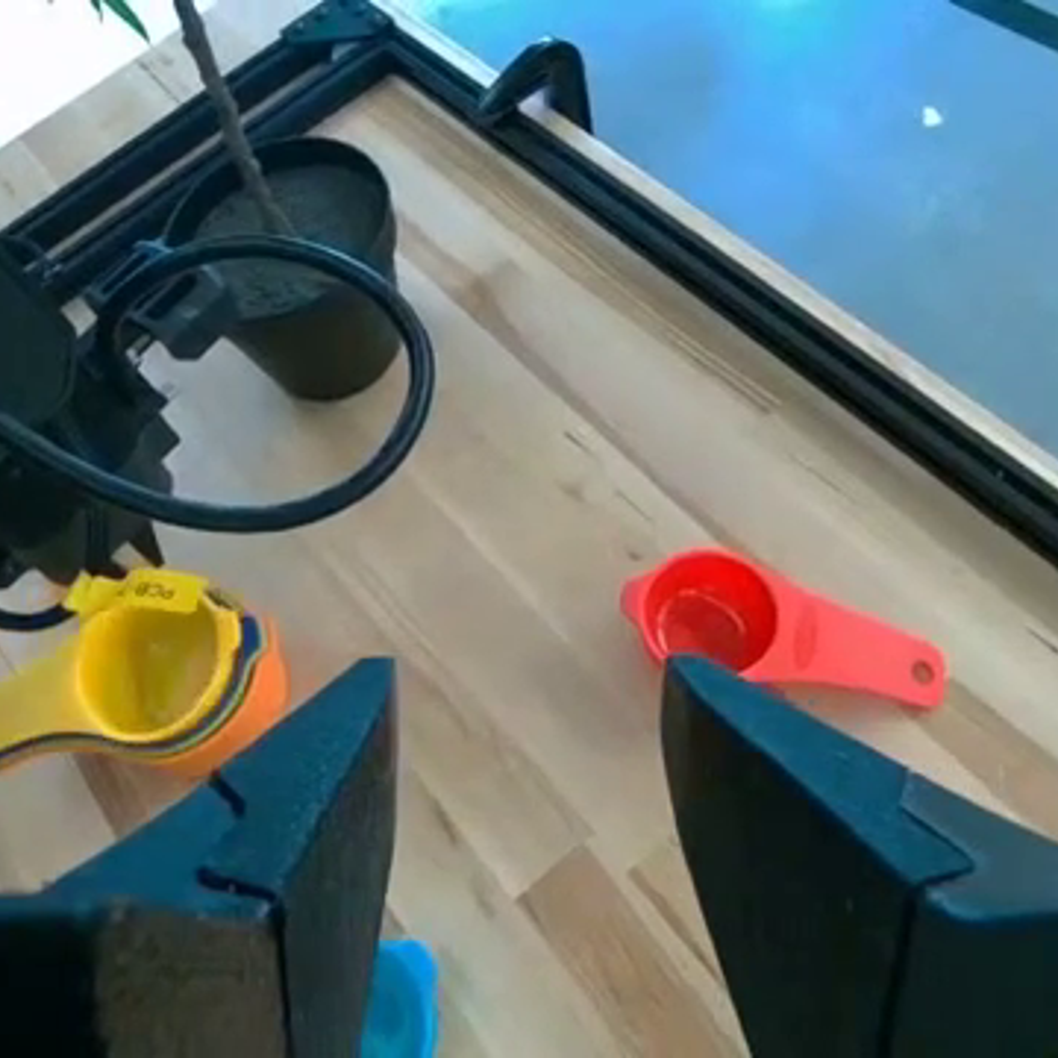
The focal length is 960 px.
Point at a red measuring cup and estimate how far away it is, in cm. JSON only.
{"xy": [715, 606], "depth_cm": 42.8}
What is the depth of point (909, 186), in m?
1.595
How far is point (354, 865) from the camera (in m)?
0.078
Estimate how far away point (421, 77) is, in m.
0.637
